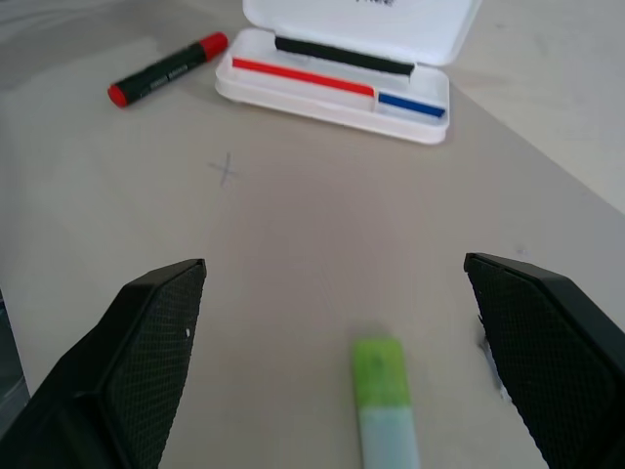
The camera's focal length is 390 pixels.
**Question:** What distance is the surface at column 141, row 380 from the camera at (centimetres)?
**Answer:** 6.4 cm.

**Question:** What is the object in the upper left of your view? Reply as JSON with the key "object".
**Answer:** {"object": "black marker with red ends"}

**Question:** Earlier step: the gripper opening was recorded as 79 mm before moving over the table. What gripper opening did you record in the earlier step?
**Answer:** The recorded gripper opening was 79 mm.

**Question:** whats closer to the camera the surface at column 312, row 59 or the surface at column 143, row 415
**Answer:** The surface at column 143, row 415.

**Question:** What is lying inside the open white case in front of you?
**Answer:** A black, a red and a blue stick-shaped item are lying in the open white case.

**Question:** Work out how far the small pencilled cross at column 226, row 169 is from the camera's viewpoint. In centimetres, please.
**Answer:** 27.9 cm.

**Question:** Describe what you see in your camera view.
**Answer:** Between two dark gripper fingers is a pale surface with a green and pale strip near the bottom, a small drawn cross, a dark marker with red ends, and an open white case holding coloured sticks.

